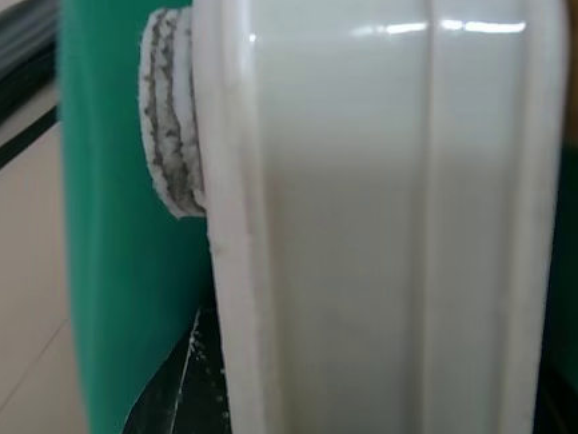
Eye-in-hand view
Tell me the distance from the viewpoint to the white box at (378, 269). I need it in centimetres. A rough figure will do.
5 cm

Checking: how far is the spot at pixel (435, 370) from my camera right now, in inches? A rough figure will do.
2 in

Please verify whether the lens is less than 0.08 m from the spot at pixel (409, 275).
yes

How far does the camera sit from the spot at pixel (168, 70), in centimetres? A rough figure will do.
6 cm

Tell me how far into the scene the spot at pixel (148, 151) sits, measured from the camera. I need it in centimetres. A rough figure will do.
6 cm

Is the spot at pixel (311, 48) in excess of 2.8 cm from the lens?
yes

